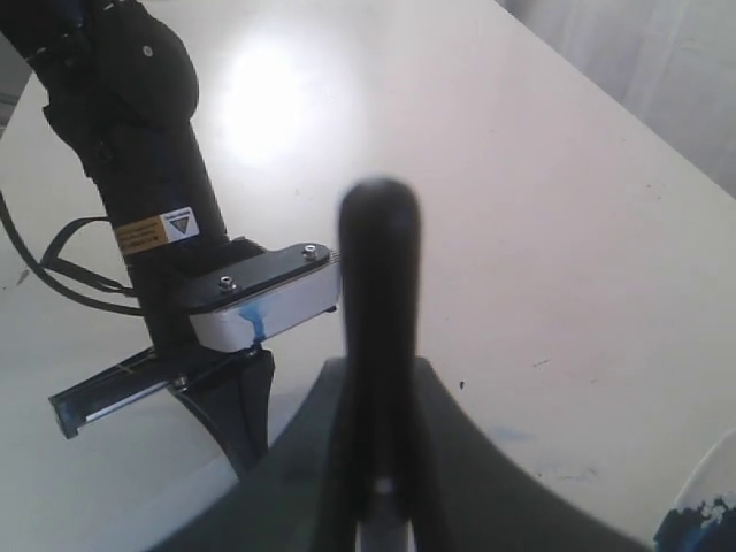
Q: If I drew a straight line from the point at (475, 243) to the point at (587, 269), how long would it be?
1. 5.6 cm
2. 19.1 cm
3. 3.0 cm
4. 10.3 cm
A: 4. 10.3 cm
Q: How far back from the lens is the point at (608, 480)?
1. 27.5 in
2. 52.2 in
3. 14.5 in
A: 3. 14.5 in
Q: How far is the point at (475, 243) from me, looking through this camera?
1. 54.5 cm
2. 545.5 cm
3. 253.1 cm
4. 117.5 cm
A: 1. 54.5 cm
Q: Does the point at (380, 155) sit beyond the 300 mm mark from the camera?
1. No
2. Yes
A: 2. Yes
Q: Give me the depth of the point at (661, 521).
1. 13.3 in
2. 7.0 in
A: 1. 13.3 in
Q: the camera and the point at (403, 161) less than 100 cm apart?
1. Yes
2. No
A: 1. Yes
